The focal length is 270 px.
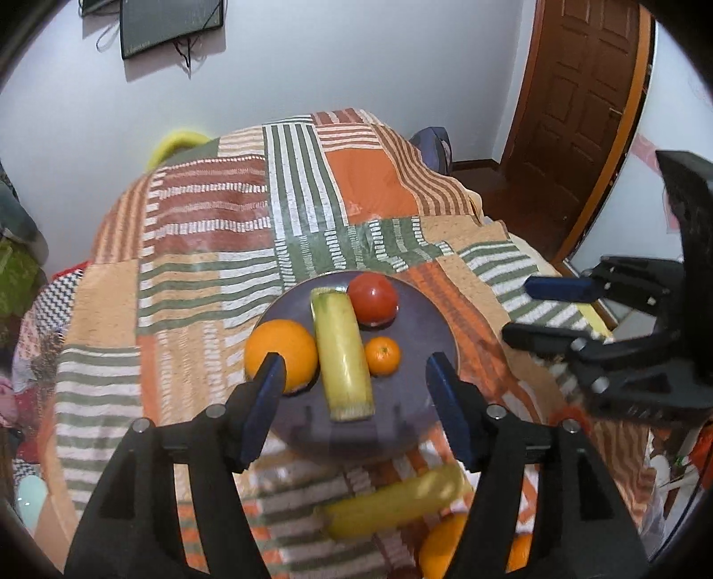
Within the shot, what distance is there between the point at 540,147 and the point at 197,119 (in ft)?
6.613

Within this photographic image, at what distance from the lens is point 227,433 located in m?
0.068

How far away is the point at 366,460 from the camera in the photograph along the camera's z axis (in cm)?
17.7

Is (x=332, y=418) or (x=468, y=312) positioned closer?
(x=332, y=418)

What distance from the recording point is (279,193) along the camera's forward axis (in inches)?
14.77

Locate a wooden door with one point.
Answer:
(579,98)

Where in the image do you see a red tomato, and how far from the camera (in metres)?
(372, 297), 0.239 metres

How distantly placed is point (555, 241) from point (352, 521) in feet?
5.772

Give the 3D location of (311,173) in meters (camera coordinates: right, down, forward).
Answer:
(-0.074, -0.182, 0.408)

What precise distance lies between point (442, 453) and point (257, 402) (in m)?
0.172

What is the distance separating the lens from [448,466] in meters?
0.160

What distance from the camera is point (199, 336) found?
24.9 centimetres

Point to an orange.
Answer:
(439, 552)

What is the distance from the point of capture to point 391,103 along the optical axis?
1160 mm

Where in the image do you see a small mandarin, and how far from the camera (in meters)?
(382, 355), 0.219 meters

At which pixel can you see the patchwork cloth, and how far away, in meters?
(214, 223), 0.322 meters

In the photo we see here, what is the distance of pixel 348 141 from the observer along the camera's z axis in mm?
465

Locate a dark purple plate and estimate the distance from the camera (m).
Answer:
(415, 321), 0.262 m

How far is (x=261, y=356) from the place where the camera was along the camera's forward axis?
0.643 feet

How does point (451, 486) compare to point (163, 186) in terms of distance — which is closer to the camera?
point (451, 486)

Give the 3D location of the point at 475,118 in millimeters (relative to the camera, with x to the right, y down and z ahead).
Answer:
(787, -1130, 1456)

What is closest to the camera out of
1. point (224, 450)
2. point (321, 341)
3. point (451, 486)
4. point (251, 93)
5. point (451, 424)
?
point (224, 450)

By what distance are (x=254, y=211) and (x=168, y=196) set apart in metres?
0.138
